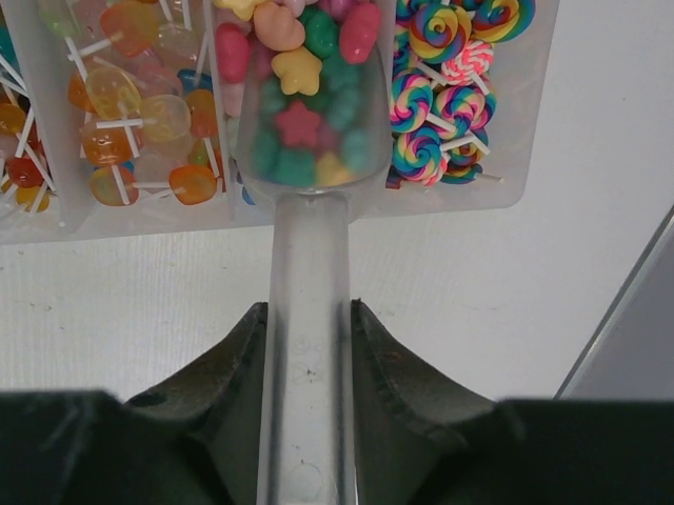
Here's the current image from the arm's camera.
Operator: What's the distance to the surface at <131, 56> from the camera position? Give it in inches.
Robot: 7.8 inches.
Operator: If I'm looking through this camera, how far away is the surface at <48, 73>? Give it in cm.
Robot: 18.1 centimeters.
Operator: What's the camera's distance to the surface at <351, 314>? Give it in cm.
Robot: 12.9 centimeters.
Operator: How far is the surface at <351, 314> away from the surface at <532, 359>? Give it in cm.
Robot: 29.5 centimeters.
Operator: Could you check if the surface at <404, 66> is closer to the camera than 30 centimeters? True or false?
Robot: True.
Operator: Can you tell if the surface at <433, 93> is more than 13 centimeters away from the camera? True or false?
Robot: True.
